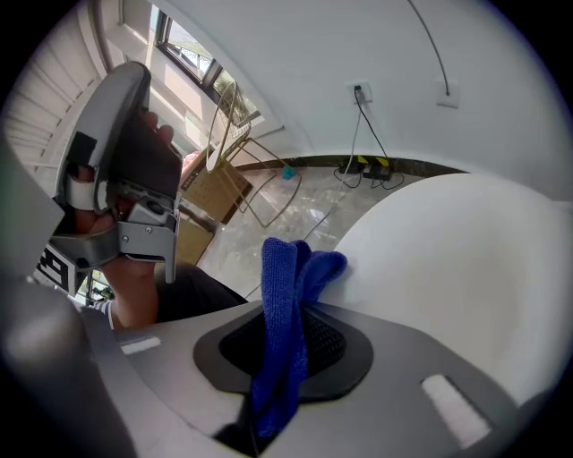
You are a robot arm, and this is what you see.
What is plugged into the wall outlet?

A black plug with a cable is in the wall outlet.

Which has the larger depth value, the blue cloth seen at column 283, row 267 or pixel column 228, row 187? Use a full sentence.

Measured from the camera, the farther of the blue cloth seen at column 283, row 267 and pixel column 228, row 187 is pixel column 228, row 187.

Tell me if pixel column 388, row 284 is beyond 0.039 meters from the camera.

Yes.

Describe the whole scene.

A blue cloth hangs at the grey gripper in the foreground, beside a large rounded white surface. On the left, a hand holds a grey device, and behind it are a metal-framed chair, cardboard boxes and a window. Cables run from a wall outlet down to the shiny tiled floor along a white wall.

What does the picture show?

A gripper-mounted camera looks over a smooth white surface in a room, with a blue cloth at the gripper and a hand holding a grey device on the left.

